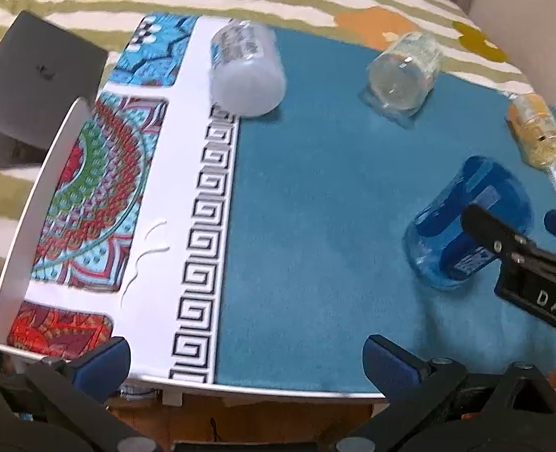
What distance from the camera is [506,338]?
25.3 cm

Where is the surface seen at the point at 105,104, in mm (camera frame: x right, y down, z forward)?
(-146, -108, 284)

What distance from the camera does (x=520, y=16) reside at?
942 mm

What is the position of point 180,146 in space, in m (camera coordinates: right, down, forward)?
(-0.075, -0.063, 0.280)

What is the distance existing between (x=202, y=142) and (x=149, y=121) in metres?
0.05

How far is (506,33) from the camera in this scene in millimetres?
1031

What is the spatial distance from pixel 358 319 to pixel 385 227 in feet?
0.26

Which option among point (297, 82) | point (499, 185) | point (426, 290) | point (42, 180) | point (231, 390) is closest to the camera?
point (231, 390)

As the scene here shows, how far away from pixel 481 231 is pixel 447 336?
0.10 metres

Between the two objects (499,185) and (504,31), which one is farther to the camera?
(504,31)

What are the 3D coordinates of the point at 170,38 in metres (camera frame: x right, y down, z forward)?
(-0.111, -0.205, 0.353)

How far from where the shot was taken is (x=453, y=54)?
82.2 cm

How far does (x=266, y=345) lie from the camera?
21.7 cm

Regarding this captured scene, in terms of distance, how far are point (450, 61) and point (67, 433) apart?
0.99 meters

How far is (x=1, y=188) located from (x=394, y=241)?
53.9 cm

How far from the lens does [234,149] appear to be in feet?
0.95

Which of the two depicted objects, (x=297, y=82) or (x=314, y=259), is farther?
(x=297, y=82)

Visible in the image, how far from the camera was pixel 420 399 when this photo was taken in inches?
2.96

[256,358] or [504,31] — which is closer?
[256,358]

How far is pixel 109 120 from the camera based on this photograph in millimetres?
277

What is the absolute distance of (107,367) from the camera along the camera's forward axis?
11.2cm

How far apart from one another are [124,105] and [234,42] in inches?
4.28

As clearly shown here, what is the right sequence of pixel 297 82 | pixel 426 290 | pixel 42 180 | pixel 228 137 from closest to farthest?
pixel 42 180 → pixel 426 290 → pixel 228 137 → pixel 297 82
